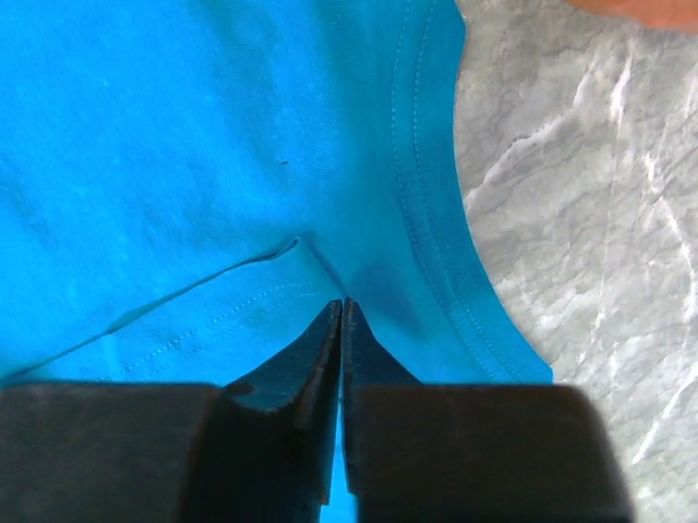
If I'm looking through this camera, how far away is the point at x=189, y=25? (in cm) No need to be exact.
about 12cm
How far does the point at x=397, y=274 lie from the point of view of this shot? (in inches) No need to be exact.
about 6in
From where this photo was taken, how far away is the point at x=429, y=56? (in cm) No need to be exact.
about 14cm
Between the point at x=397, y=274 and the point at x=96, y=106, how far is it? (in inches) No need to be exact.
about 4in
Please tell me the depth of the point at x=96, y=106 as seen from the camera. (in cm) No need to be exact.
about 13cm
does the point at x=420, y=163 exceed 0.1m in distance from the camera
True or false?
true
